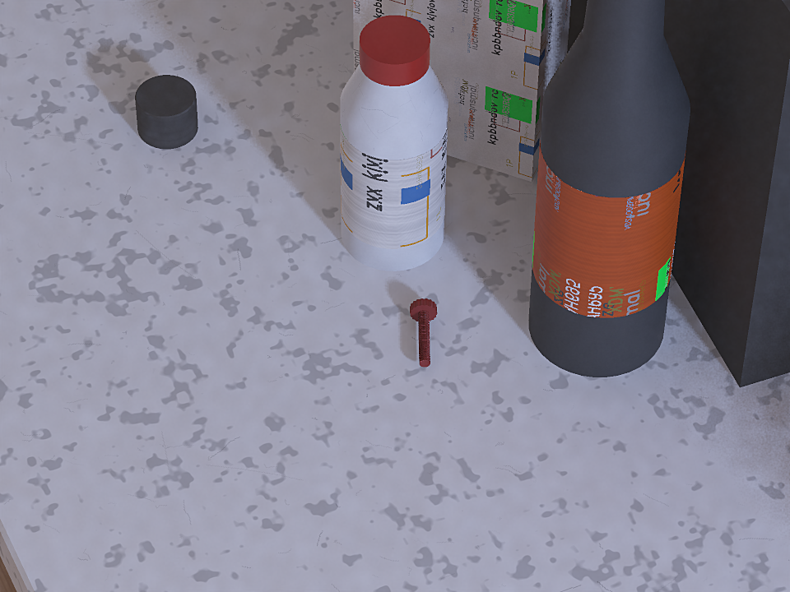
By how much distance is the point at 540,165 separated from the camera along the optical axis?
122.8 cm

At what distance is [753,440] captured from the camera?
1269mm

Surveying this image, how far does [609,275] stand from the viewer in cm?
124.0

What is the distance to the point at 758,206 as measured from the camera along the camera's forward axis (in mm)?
1210

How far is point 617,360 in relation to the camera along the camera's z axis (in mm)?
1284

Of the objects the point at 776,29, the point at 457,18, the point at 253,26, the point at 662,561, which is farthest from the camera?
the point at 253,26

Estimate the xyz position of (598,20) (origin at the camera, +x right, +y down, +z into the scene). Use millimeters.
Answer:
(79, -108, 1157)

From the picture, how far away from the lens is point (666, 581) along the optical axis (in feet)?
4.004

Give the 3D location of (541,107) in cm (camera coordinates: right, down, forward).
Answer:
(6.6, -8.5, 133.8)

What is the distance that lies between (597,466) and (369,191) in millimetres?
157

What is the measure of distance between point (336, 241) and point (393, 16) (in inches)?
4.95

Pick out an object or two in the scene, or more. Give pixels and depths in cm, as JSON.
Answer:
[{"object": "cylinder", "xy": [166, 112], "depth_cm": 136.4}, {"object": "bolt", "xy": [424, 316], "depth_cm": 130.2}]

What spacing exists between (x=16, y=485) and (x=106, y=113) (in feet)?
0.725

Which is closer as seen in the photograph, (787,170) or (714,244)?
(787,170)

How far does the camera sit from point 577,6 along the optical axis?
4.442 feet

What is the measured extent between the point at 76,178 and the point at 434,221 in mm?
172

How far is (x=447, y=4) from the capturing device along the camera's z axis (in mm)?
1306

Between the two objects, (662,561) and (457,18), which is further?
(457,18)
